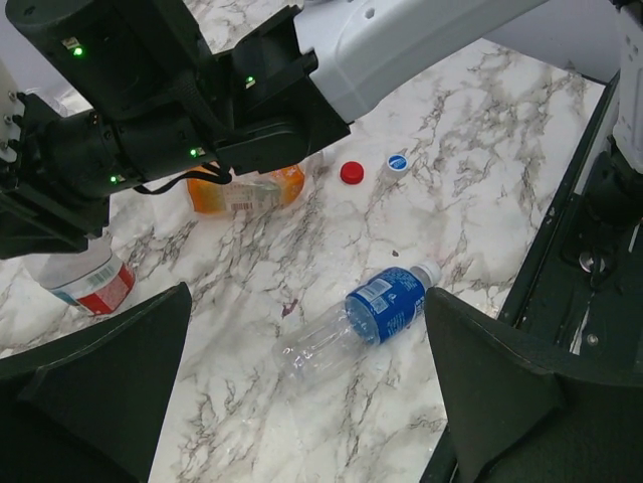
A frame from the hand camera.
**Question:** Were the red cap located at (352, 173) moved across to the gripper's other side, would it appear right of the gripper in the image?
**Answer:** no

**Question:** Trimming the image from the bottom edge upward, which of the red cap located at (352, 173) or the blue-labelled bottle located at (315, 352) stays visible longer?
**Answer:** the red cap

**Question:** If the photo is revealed on screen with a downward wipe, which of the red cap located at (352, 173) or the blue-labelled bottle located at (315, 352) shows up first?
**Answer:** the red cap

